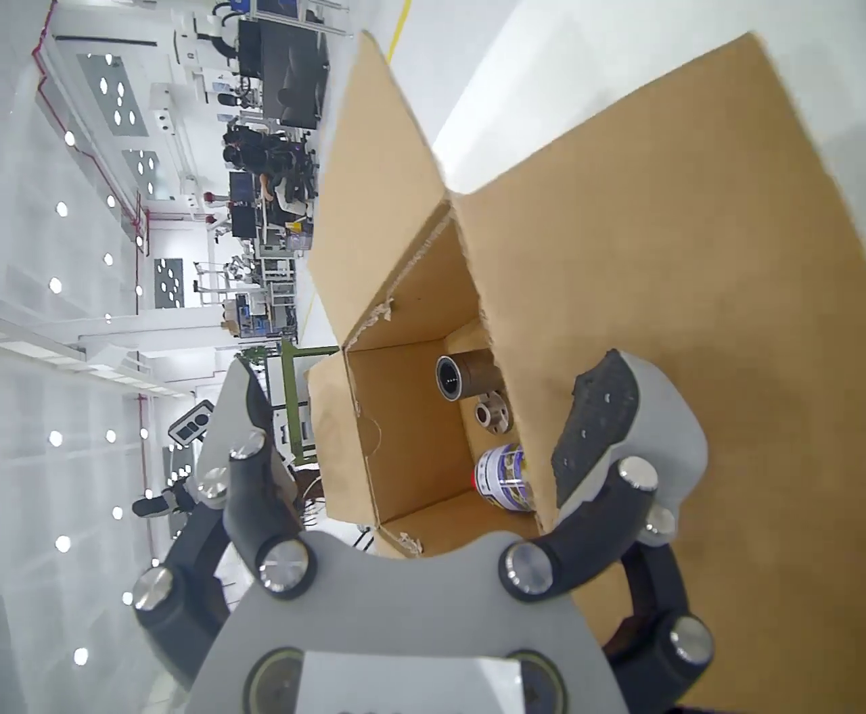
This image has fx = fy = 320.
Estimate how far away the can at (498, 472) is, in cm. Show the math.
Actual span ≈ 5.8 cm
Endpoints: (494, 448), (506, 510)
Span in pixels = √((506 - 494)² + (510 - 448)²) = 63 px
Distance from the camera = focal length · actual span / span in pixels = 320 · 5.8 / 63 = 29.5 cm
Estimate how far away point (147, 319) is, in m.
5.005
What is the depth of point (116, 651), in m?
3.949
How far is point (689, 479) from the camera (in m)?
0.068
